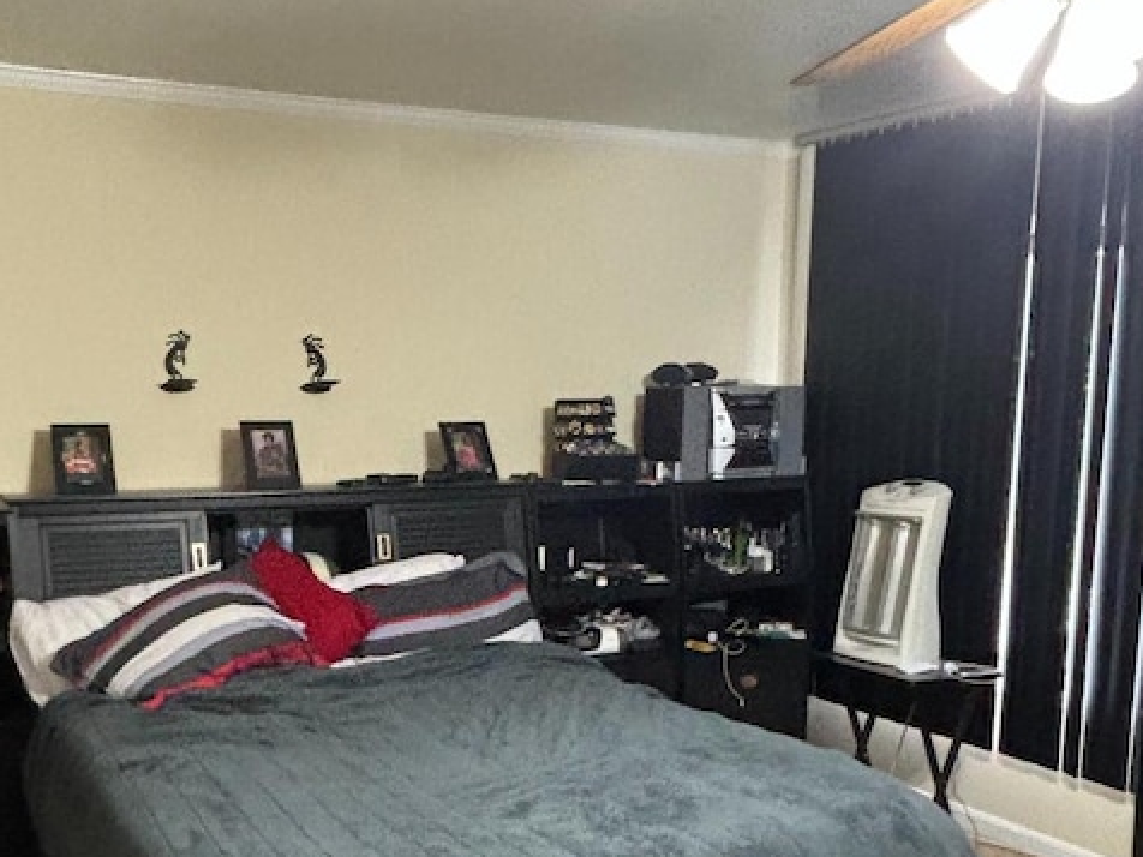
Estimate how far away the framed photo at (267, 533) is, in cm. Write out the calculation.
Edges: (234, 532), (294, 532)
True size ≈ 19.1 cm
Size in the image = 294 - 234 = 60 px
Focal length ≈ 1290 px
Distance from the camera = focal length × true size / size in the image = 1290 × 19.1 / 60 = 410.7 cm
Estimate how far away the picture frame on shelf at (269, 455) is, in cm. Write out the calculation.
Edges: (269, 420), (269, 490)
True size ≈ 22.4 cm
Size in the image = 490 - 420 = 70 px
Distance from the camera = focal length × true size / size in the image = 1290 × 22.4 / 70 = 412.8 cm
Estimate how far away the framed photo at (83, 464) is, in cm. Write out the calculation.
Edges: (83, 423), (83, 492)
True size ≈ 20.6 cm
Size in the image = 492 - 423 = 69 px
Distance from the camera = focal length × true size / size in the image = 1290 × 20.6 / 69 = 385.1 cm
